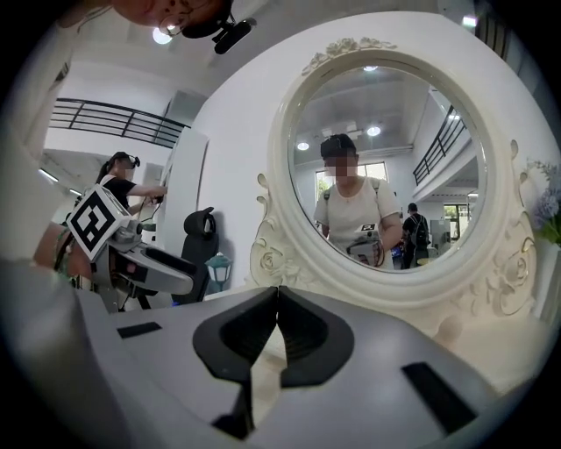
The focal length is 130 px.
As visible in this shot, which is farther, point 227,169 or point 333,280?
point 227,169

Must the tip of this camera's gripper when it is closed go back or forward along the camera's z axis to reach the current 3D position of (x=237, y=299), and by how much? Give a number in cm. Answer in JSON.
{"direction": "back", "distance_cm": 2.8}

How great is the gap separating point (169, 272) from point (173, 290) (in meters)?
0.028

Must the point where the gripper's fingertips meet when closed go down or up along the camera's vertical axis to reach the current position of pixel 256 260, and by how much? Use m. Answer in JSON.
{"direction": "down", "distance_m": 0.051}

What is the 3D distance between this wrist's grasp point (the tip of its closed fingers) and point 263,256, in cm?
20.9

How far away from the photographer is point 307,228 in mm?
259

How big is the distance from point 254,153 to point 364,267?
1.962ft

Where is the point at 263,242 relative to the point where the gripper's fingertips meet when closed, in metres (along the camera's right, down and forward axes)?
(-0.039, 0.000, 0.230)

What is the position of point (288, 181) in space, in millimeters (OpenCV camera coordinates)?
(18, -97, 305)

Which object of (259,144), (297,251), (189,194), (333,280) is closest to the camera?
(333,280)

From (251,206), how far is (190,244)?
1.660 ft

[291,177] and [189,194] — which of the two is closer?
[291,177]

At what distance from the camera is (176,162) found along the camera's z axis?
0.860 m

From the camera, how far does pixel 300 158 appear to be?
319mm

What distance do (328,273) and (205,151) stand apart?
54.37 inches

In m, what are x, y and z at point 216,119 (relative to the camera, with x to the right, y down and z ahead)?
(-0.668, -1.049, 1.080)

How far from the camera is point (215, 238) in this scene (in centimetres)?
54.9

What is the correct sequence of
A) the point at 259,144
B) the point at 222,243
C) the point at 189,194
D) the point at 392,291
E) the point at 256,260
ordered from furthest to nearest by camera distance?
the point at 189,194 → the point at 222,243 → the point at 259,144 → the point at 256,260 → the point at 392,291

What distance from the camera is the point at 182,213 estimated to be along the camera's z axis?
35.77 inches

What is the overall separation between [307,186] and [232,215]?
0.440 meters

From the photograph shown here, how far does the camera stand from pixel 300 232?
10.28 inches

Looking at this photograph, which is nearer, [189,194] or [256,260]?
[256,260]

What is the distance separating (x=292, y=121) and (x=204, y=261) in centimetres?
63.2

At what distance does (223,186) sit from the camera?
72.7 centimetres

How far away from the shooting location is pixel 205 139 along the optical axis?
1.052 m

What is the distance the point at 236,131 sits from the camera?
72.0 cm

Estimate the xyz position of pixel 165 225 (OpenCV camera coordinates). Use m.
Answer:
(-0.861, 0.030, 0.800)
